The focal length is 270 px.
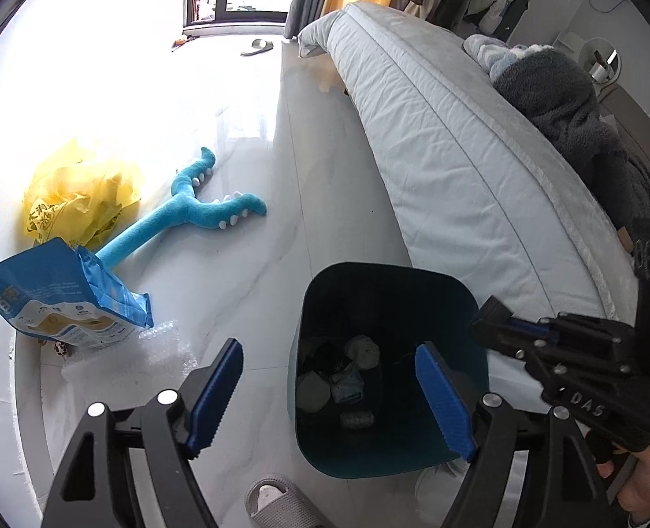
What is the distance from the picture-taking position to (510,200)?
253 mm

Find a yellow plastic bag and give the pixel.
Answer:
(74, 196)

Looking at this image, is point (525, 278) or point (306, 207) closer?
point (525, 278)

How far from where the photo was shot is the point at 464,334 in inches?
12.05

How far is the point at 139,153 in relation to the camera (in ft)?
2.101

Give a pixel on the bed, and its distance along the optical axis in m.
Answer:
(440, 157), 0.343 m

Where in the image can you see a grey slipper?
(286, 518)

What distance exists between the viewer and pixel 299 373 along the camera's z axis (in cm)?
46.0

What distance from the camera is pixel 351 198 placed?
2.336 feet

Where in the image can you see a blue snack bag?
(61, 298)

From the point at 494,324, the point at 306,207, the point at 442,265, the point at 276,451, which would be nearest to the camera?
the point at 494,324

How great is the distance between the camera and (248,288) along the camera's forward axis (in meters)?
0.540

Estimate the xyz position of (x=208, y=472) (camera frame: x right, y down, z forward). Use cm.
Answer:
(-21.7, 38.0, 35.3)

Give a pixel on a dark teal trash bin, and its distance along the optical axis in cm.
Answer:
(458, 298), 31.1 cm

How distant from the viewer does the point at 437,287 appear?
316 millimetres

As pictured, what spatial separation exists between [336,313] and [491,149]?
32.5cm

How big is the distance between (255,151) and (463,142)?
592 millimetres

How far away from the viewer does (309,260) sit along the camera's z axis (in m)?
0.599

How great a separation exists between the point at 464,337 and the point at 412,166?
27.2cm

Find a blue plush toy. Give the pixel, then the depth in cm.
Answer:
(189, 205), 54.6 cm

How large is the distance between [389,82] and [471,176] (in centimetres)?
30.9

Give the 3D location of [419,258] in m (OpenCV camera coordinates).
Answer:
(0.147, -0.010, 0.407)
